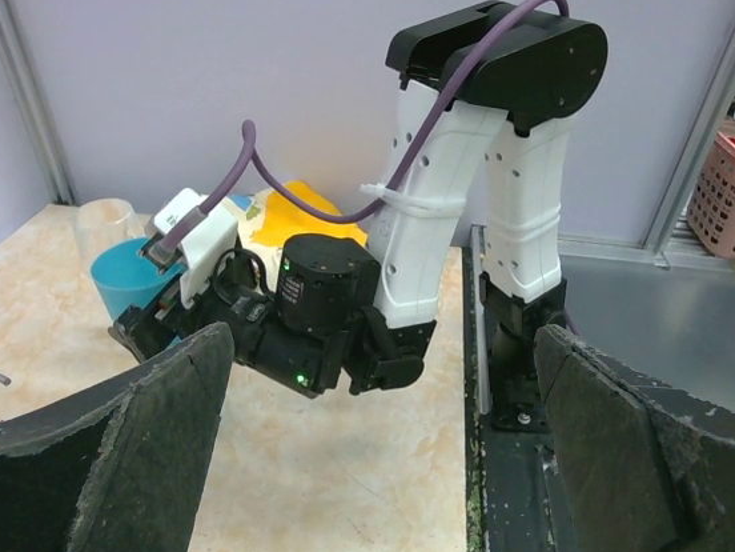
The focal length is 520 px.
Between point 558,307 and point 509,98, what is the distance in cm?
26.4

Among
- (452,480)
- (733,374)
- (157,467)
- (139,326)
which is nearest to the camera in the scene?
(157,467)

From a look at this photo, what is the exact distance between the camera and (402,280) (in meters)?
0.39

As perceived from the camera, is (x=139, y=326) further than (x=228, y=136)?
No

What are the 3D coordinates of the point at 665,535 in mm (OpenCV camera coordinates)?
(46, 40, 79)

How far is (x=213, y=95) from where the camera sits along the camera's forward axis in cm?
80.2

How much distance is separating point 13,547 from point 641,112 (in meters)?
0.82

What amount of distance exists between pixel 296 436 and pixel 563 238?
54.7cm

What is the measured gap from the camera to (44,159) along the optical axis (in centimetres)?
88.0

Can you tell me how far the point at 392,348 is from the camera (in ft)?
1.32

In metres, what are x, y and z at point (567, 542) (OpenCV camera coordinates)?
(0.177, 0.235, 0.454)

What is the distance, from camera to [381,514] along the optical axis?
1.564 ft

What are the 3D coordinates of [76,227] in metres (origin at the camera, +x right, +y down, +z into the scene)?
(-0.289, -0.048, 0.520)

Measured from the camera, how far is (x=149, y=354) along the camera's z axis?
1.273ft

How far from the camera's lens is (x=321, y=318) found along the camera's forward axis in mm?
363

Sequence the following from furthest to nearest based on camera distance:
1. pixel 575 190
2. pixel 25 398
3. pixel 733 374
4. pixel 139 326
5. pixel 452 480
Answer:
1. pixel 575 190
2. pixel 733 374
3. pixel 25 398
4. pixel 452 480
5. pixel 139 326

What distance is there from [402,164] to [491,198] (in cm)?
13.1

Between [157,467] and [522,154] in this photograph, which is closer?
[157,467]

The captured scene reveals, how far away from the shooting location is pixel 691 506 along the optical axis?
7.2cm

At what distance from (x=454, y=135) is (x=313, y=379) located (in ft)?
0.65

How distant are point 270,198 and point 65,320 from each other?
1.124 feet

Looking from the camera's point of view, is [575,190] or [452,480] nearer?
[452,480]

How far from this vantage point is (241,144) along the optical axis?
846 mm
